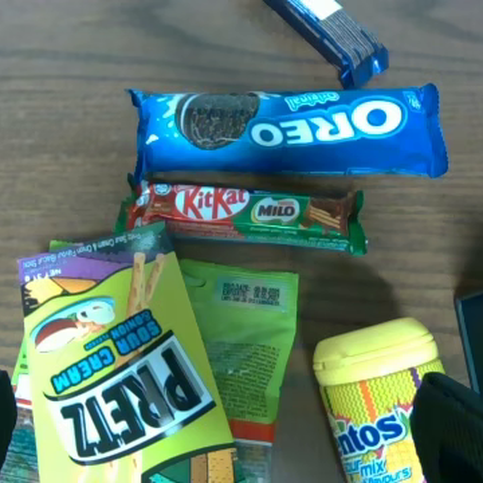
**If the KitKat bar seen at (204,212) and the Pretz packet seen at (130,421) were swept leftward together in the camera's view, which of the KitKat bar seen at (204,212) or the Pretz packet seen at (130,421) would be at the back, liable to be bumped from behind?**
the KitKat bar

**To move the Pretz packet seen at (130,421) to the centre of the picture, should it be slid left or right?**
right

